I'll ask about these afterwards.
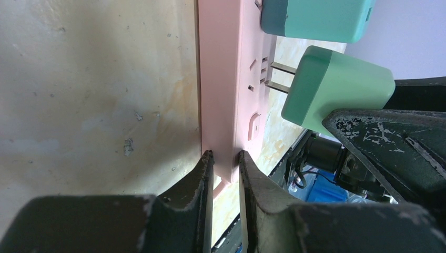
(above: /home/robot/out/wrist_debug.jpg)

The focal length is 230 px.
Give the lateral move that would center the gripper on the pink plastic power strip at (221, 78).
0.3cm left.
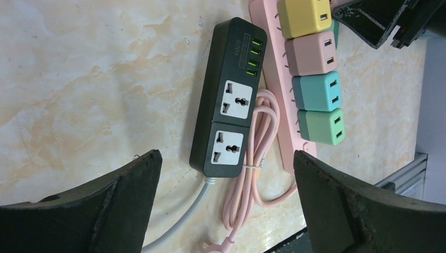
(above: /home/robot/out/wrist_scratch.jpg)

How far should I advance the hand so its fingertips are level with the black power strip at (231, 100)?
8.4cm.
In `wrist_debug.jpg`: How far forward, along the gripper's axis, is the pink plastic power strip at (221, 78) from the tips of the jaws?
1.6cm.
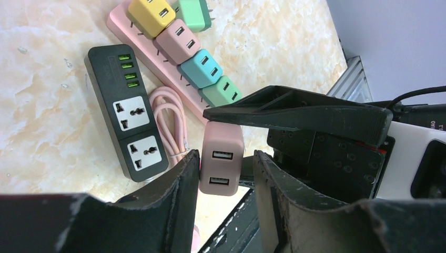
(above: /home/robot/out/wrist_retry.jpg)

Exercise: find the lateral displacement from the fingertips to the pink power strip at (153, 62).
9.1cm left.
